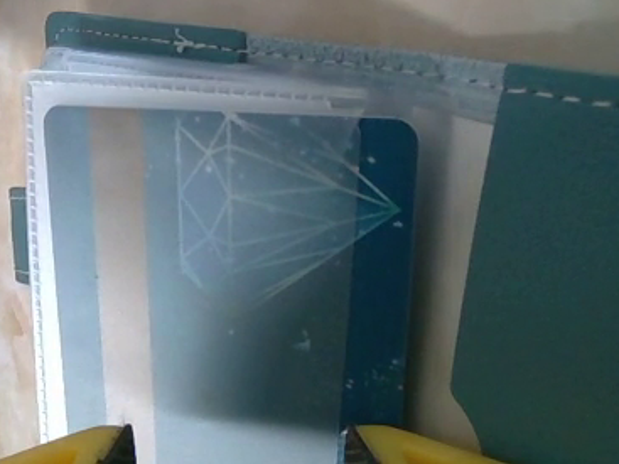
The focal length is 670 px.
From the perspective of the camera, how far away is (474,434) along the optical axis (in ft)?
0.292

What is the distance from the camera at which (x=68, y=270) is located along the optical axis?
99 mm

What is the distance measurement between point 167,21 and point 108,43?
0.040ft

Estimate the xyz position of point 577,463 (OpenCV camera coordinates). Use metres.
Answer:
(0.030, 0.026, 0.079)

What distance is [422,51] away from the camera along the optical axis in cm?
8.9

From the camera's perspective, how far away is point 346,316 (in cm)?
9.0

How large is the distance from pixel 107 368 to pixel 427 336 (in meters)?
0.049

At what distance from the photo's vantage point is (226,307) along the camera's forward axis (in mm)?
94

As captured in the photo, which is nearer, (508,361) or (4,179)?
(508,361)

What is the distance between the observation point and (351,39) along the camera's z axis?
96mm

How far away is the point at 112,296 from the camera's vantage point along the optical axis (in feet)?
0.324

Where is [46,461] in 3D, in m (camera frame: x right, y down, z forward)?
(-0.031, 0.028, 0.077)

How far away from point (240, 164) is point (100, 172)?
0.072 ft

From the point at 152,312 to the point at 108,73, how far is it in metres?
0.038

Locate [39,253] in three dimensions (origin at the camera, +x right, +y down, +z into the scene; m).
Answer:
(-0.042, 0.003, 0.100)

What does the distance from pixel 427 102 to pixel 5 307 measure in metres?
0.160

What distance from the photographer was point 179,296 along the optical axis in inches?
3.75

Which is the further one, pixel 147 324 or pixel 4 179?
pixel 4 179

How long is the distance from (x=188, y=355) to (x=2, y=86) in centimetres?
12.3

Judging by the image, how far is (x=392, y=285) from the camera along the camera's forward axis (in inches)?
3.47
